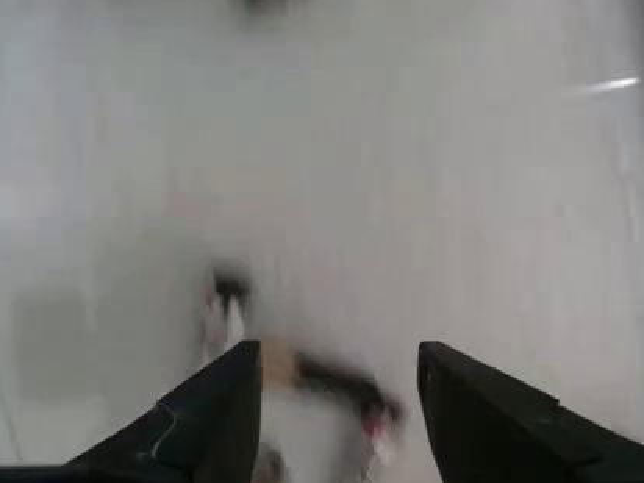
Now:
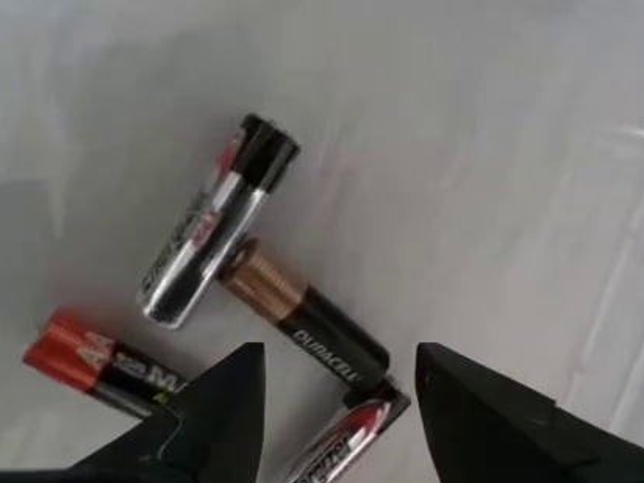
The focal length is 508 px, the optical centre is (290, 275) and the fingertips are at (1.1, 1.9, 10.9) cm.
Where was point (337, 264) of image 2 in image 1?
[314, 328]
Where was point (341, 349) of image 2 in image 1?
[341, 386]
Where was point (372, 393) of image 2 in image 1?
[377, 406]
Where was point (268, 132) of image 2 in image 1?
[229, 283]
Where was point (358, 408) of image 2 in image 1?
[373, 428]
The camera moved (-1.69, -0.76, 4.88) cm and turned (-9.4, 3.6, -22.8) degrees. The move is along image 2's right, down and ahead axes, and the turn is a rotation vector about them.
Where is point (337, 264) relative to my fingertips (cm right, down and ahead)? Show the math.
Same point in image 1: (314, 328)
Lens distortion: small
Without the rotation = (314, 328) rotated by (9.4, -3.6, 22.8) degrees = (277, 245)
Shift in x = 277 - 337 = -60 px
Pixels from centre = 277 - 290 = -13 px
Depth = (focal length × move right - pixels from centre × move ahead) / shift = (508 × (-1.69) - (-13) × 4.88) / (-60) = (-858.52 - (-63.44)) / (-60) = -795.08 / (-60) = 13.3 cm
Right of the camera = (x - centre x) × depth / focal length = (337 - 290) × 13.3 / 508 = 1.2 cm
Down from the camera = (y - centre y) × depth / focal length = (264 - 275) × 13.3 / 508 = -0.3 cm
Offset = (right, down, depth) - fingertips = (1.2, -0.3, 13.3) - (1.1, 1.9, 10.9) = (0.1, -2.2, 2.4) cm
If I closed now, would that point be between the fingertips? no
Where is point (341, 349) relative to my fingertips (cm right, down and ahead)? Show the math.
Same point in image 1: (341, 386)
Lens distortion: small
Without the rotation = (341, 386) rotated by (9.4, -3.6, 22.8) degrees = (279, 307)
Shift in x = 279 - 341 = -62 px
Pixels from centre = 279 - 290 = -11 px
Depth = (focal length × move right - pixels from centre × move ahead) / shift = (508 × (-1.69) - (-11) × 4.88) / (-62) = (-858.52 - (-53.68)) / (-62) = -804.84 / (-62) = 13.0 cm
Right of the camera = (x - centre x) × depth / focal length = (341 - 290) × 13.0 / 508 = 1.3 cm
Down from the camera = (y - centre y) × depth / focal length = (349 - 275) × 13.0 / 508 = 1.9 cm
Offset = (right, down, depth) - fingertips = (1.3, 1.9, 13.0) - (1.1, 1.9, 10.9) = (0.2, 0.0, 2.1) cm
If I closed now, would that point be between the fingertips? no
